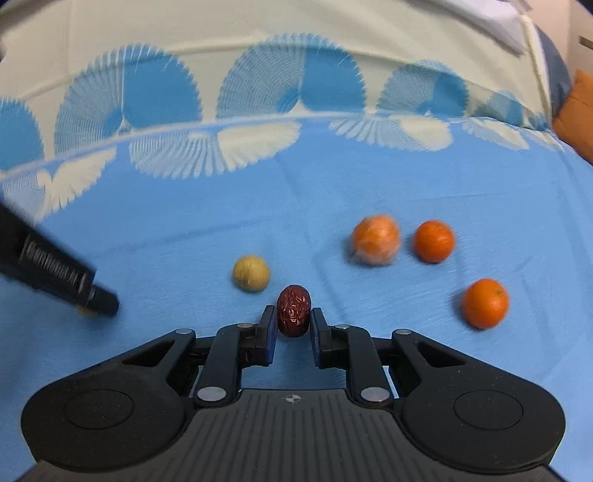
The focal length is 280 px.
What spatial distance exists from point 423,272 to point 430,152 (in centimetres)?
25.3

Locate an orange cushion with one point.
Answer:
[578, 115]

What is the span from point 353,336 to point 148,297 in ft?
0.516

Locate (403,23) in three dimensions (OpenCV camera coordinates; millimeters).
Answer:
(217, -454, 386)

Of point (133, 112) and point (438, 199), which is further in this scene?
point (133, 112)

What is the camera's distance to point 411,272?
0.652 feet

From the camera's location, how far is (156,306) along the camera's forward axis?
17.8 cm

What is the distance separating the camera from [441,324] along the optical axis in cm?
16.5

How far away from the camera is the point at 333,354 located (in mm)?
95

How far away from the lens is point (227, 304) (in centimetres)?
18.2

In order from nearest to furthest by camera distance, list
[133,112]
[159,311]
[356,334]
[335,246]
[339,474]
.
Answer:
[339,474] < [356,334] < [159,311] < [335,246] < [133,112]

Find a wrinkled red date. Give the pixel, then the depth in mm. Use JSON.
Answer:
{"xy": [294, 310], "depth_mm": 140}

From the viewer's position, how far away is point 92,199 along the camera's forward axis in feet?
0.921

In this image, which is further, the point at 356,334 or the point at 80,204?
the point at 80,204

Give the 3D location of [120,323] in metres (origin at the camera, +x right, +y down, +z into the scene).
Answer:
(-0.125, 0.053, 0.165)

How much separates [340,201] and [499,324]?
0.600 ft

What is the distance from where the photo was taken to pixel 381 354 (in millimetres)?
89

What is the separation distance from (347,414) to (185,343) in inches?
2.20

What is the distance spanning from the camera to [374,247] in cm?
19.5
